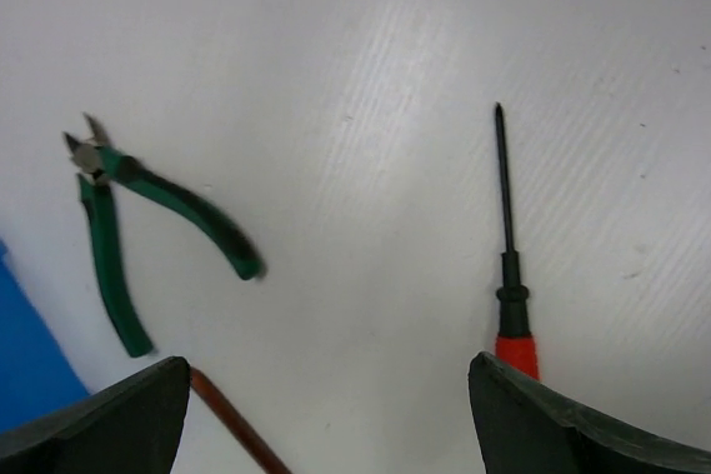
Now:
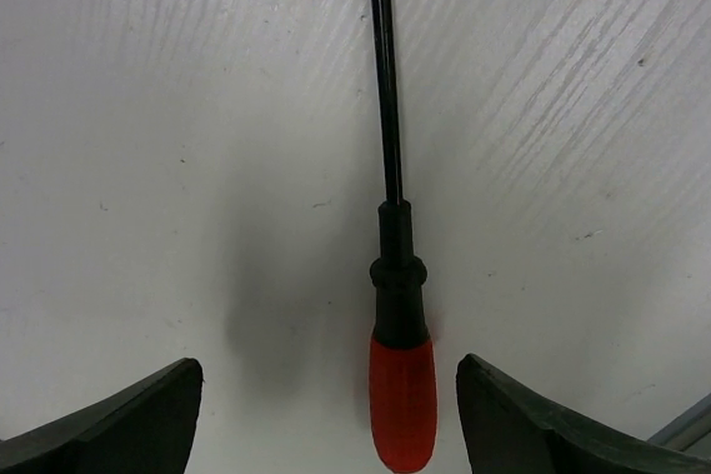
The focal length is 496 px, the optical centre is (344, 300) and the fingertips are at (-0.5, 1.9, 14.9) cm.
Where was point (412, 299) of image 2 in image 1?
[520, 308]
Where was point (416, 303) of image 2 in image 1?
[523, 311]
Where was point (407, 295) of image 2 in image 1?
[516, 305]
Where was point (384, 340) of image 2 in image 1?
[503, 333]
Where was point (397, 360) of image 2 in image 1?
[511, 345]
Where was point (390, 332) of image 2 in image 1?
[507, 327]
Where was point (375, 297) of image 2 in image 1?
[499, 307]
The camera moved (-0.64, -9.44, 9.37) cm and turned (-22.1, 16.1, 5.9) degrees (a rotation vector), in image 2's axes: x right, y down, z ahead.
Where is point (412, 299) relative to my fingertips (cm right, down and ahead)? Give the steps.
In image 1: (520, 308)
Lens distortion: small
With the camera's turn undone = (520, 308) rotated by (22.1, -16.1, -5.9) degrees = (370, 101)
Shift in y = 101 − 299 = -198 px
Pixels from centre = 101 − 300 = -199 px
Depth = (focal length × move down − pixels from centre × move ahead) / shift = (496 × (-9.44) − (-199) × 9.37) / (-198) = (-4682.24 − (-1864.63)) / (-198) = -2817.61 / (-198) = 14.2 cm
Right of the camera = (x − centre x) × depth / focal length = (412 − 344) × 14.2 / 496 = 1.9 cm
Down from the camera = (y − centre y) × depth / focal length = (299 − 300) × 14.2 / 496 = 0.0 cm
From the fingertips = (right, down, depth) − fingertips = (1.9, 0.0, 14.2) − (-0.5, 1.9, 14.9) = (2.4, -1.9, -0.7) cm
Would the fingertips close on that exact spot? maybe
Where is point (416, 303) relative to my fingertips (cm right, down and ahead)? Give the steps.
In image 1: (523, 311)
Lens distortion: small
With the camera's turn undone = (523, 311) rotated by (22.1, -16.1, -5.9) degrees = (372, 104)
Shift in y = 104 − 303 = -199 px
Pixels from centre = 104 − 300 = -196 px
Depth = (focal length × move down − pixels from centre × move ahead) / shift = (496 × (-9.44) − (-196) × 9.37) / (-199) = (-4682.24 − (-1836.52)) / (-199) = -2845.72 / (-199) = 14.3 cm
Right of the camera = (x − centre x) × depth / focal length = (416 − 344) × 14.3 / 496 = 2.1 cm
Down from the camera = (y − centre y) × depth / focal length = (303 − 300) × 14.3 / 496 = 0.1 cm
From the fingertips = (right, down, depth) − fingertips = (2.1, 0.1, 14.3) − (-0.5, 1.9, 14.9) = (2.6, -1.8, -0.6) cm
Would the fingertips close on that exact spot? maybe
